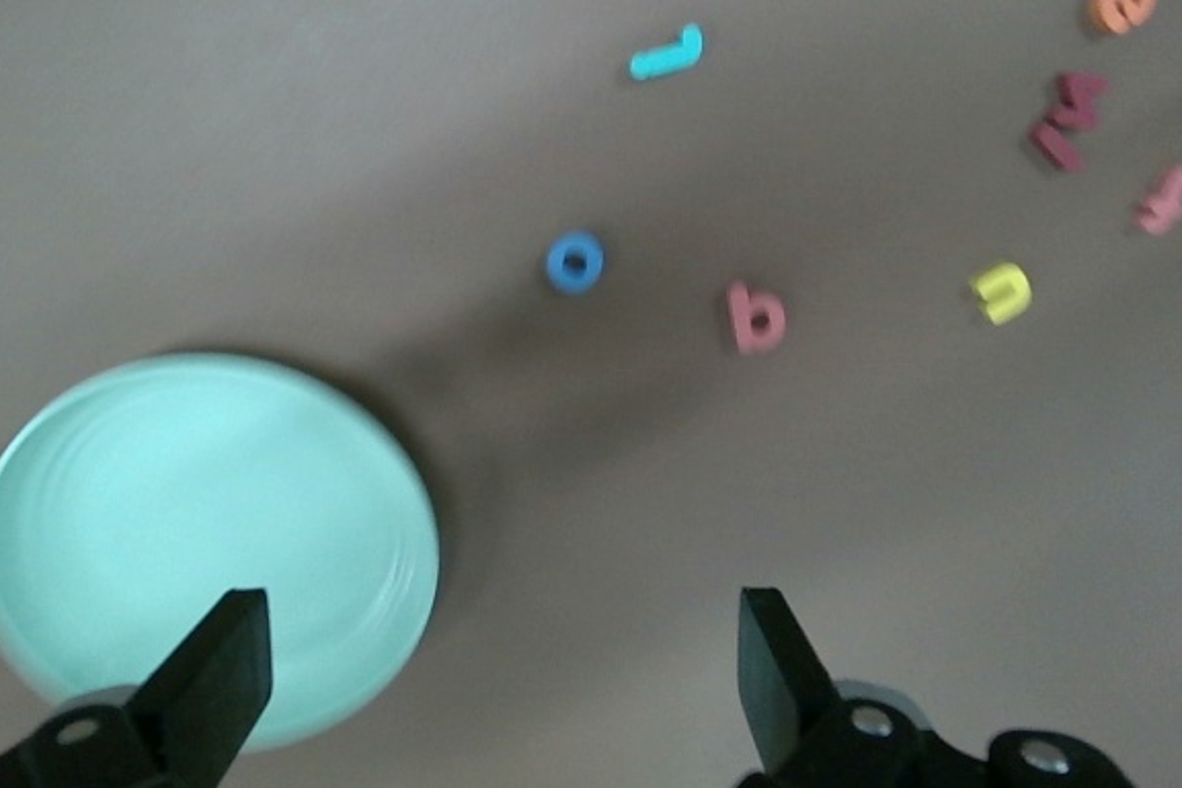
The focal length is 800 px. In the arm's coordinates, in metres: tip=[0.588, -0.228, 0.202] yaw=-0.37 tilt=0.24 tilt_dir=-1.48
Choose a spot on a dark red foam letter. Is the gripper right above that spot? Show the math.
Dark red foam letter: at (1070, 122)
Spot straight below the gripper: (482, 304)
Gap right in the picture ≈ 0.281 m
Gap up in the picture ≈ 0.074 m
Picture right, in the arm's axes = (cos(yaw), sin(yaw)) = (cos(-0.37), sin(-0.37)) = (0.932, -0.362)
Picture up, in the arm's axes = (-sin(yaw), cos(yaw)) = (0.362, 0.932)
Move = gap right * picture right + gap up * picture up = 0.281 * (0.932, -0.362) + 0.074 * (0.362, 0.932) = (0.289, -0.033) m
Target = tip + move = (0.588, -0.228) + (0.289, -0.033) = (0.877, -0.261) m
Length of the move = sqrt(0.289^2 + (-0.033)^2) = 0.291 m
Lined up (within 0.02 m)? 0.291 >= 0.02, so no
